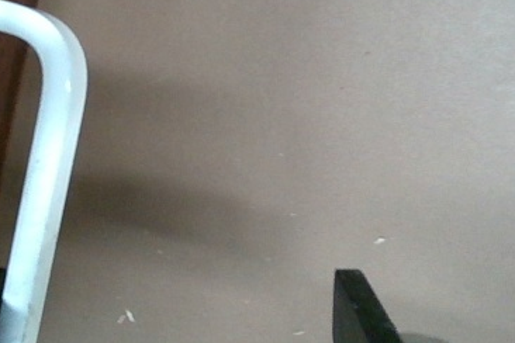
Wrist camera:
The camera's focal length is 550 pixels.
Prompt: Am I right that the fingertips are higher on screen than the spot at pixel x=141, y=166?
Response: No.

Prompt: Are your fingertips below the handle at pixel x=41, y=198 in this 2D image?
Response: Yes.

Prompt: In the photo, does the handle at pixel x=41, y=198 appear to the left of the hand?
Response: Yes.

